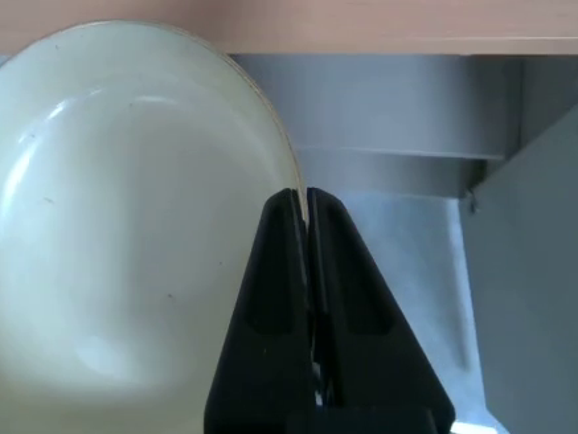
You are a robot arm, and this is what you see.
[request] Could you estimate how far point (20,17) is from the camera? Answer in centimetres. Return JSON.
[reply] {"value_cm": 31.7}
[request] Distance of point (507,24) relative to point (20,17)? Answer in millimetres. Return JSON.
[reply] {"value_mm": 339}
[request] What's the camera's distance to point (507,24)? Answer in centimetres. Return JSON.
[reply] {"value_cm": 25.3}
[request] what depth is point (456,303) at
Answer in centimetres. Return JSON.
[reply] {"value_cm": 94.7}
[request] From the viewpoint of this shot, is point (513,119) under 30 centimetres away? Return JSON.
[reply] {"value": false}
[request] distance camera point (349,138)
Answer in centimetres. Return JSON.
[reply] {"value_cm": 62.9}
